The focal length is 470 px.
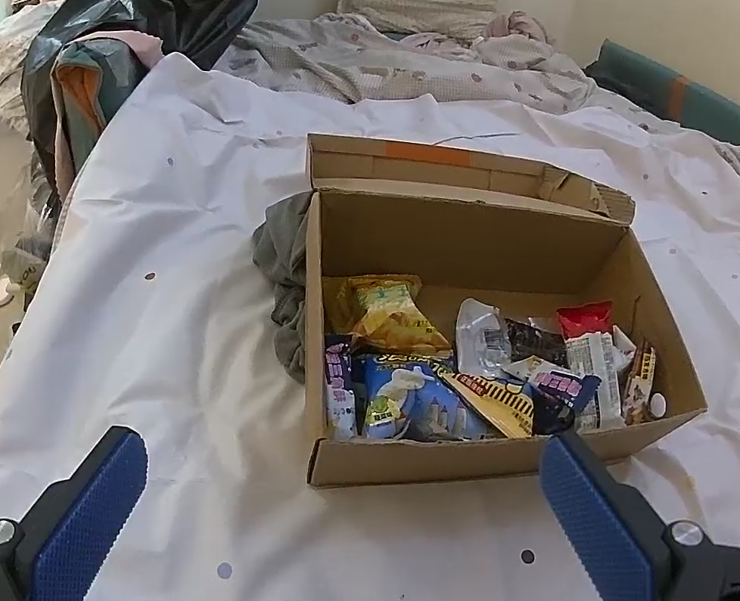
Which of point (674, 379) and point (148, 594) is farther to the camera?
point (674, 379)

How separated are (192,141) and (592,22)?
5.736 ft

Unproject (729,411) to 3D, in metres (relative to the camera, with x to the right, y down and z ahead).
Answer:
(0.368, 0.112, 0.360)

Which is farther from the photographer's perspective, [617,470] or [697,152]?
[697,152]

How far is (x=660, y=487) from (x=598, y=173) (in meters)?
0.568

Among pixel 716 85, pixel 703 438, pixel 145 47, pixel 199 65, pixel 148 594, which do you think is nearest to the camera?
pixel 148 594

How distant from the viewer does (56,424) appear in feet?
0.942

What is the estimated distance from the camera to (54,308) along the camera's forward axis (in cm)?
33.0

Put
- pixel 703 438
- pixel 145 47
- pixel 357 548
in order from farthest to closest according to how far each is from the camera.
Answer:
1. pixel 145 47
2. pixel 703 438
3. pixel 357 548

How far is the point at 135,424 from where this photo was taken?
0.299 meters

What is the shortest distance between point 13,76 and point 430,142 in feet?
2.487

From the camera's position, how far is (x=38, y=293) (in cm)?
33.8

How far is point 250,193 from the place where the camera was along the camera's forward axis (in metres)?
0.549

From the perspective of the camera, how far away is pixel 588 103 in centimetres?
101.3

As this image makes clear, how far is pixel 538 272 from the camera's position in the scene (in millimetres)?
412

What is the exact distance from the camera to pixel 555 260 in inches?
15.70

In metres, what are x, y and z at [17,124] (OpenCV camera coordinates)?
(-0.589, -0.300, 0.578)

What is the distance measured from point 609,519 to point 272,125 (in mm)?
742

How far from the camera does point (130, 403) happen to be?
31.2 centimetres

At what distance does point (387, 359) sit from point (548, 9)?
1889mm

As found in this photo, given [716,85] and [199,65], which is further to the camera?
[716,85]

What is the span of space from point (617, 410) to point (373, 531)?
185 mm

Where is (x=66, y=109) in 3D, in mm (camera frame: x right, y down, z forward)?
(-380, -244, 462)
